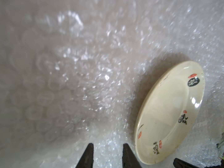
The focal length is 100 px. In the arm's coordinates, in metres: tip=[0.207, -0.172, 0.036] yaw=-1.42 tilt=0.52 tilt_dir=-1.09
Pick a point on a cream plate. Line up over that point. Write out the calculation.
Cream plate: pixel (169, 115)
Spot straight below the gripper: (96, 131)
Gap right in the picture ≈ 0.130 m
Gap up in the picture ≈ -0.014 m, ignoring height (the point only appears above the landing spot because of the viewpoint)
Picture right, in the arm's axes = (cos(yaw), sin(yaw)) = (cos(-1.42), sin(-1.42)) = (0.150, -0.989)
Picture up, in the arm's axes = (-sin(yaw), cos(yaw)) = (0.989, 0.150)
Move = gap right × picture right + gap up × picture up = 0.130 × (0.150, -0.989) + (-0.014) × (0.989, 0.150) = (0.006, -0.131) m
Target = tip + move = (0.207, -0.172) + (0.006, -0.131) = (0.213, -0.303) m
Length of the move = √(0.006² + (-0.131)²) = 0.131 m
Lined up to begin with (within 0.02 m)? 0.131 ≥ 0.02, so no
